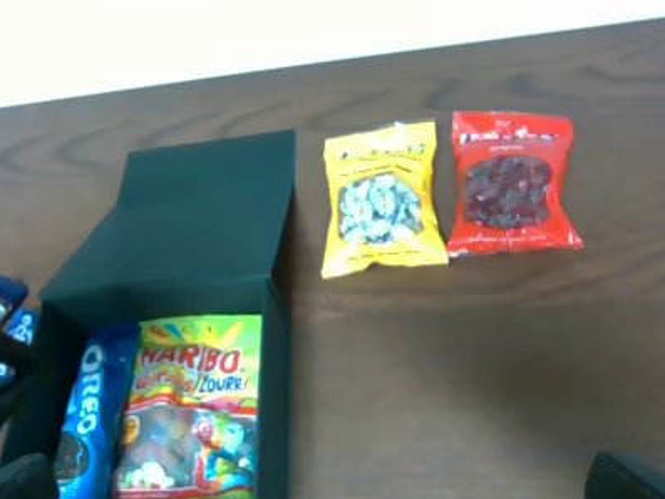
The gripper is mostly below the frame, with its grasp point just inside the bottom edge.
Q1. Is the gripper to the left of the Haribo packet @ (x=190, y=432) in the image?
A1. No.

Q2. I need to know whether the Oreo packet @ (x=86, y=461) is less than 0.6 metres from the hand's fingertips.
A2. Yes.

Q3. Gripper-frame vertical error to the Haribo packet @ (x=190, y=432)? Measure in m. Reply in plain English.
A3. Move the gripper 0.207 metres down.

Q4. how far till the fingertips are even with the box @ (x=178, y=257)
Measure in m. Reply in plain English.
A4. 0.367 metres or so.

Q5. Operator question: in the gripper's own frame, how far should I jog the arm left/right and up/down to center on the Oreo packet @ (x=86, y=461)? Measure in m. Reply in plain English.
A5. Move the gripper 0.176 metres left and 0.215 metres down.

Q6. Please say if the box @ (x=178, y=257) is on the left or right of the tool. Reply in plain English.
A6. Left.

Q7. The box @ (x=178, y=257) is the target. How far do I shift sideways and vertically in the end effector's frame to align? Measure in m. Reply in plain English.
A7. The alignment correction needed for the box @ (x=178, y=257) in the gripper's frame is 0.118 metres left and 0.090 metres down.

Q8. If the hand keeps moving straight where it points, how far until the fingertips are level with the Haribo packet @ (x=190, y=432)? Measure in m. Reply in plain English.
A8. I'd say 0.278 metres.

